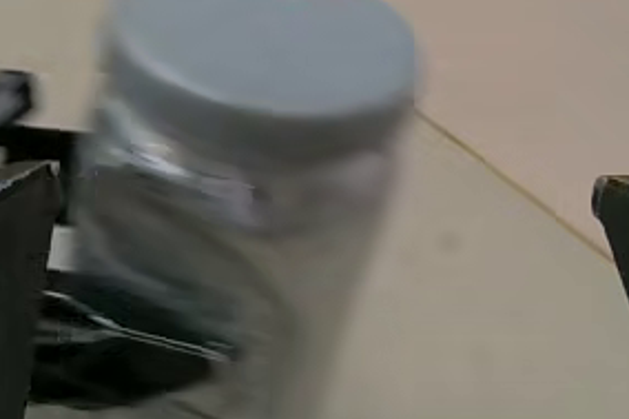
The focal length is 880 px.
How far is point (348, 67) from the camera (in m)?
0.13
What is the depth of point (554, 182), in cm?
39.3
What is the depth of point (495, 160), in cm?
40.4
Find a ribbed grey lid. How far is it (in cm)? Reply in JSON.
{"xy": [260, 58], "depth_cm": 13.2}
